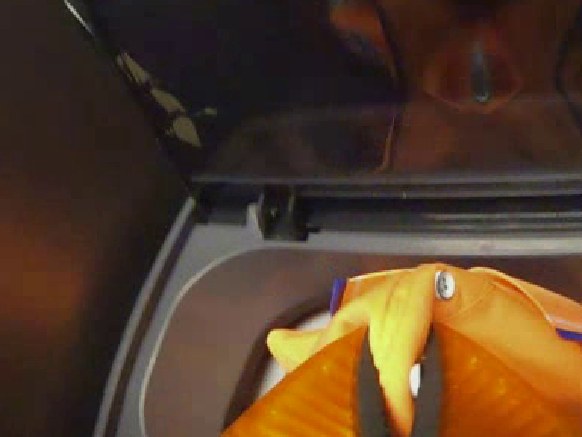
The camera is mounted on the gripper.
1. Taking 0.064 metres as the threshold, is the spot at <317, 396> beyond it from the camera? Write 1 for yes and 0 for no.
1
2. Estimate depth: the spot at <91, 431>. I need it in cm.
29.7
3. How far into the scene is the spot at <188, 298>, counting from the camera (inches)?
11.5
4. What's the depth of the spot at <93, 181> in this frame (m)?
0.315
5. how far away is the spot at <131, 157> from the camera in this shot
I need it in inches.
13.2
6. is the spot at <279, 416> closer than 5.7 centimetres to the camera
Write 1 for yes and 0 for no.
0
